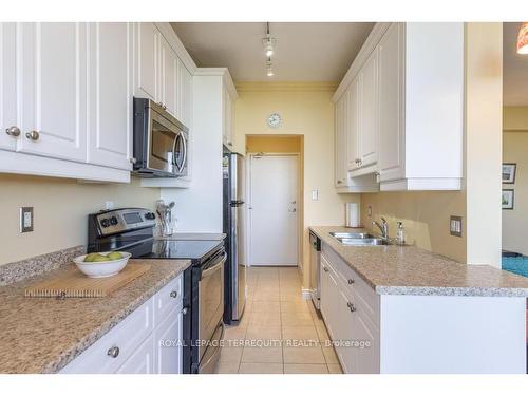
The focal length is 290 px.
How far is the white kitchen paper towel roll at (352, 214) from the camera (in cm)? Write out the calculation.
Endpoints: (352, 202), (352, 227)
True size ≈ 30.5 cm
Size in the image = 227 - 202 = 25 px
Distance from the camera = focal length * true size / size in the image = 290 * 30.5 / 25 = 353.8 cm
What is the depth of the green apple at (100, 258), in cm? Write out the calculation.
Endpoints: (92, 259), (109, 259)
True size ≈ 7.9 cm
Size in the image = 109 - 92 = 17 px
Distance from the camera = focal length * true size / size in the image = 290 * 7.9 / 17 = 134.8 cm
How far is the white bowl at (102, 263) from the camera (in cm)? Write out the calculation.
Endpoints: (73, 261), (130, 257)
True size ≈ 24.8 cm
Size in the image = sqrt((130 - 73)^2 + (261 - 257)^2) = 57 px
Distance from the camera = focal length * true size / size in the image = 290 * 24.8 / 57 = 126.2 cm
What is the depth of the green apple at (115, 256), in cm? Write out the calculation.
Endpoints: (106, 256), (122, 254)
True size ≈ 7.4 cm
Size in the image = sqrt((122 - 106)^2 + (256 - 254)^2) = 16 px
Distance from the camera = focal length * true size / size in the image = 290 * 7.4 / 16 = 134.1 cm
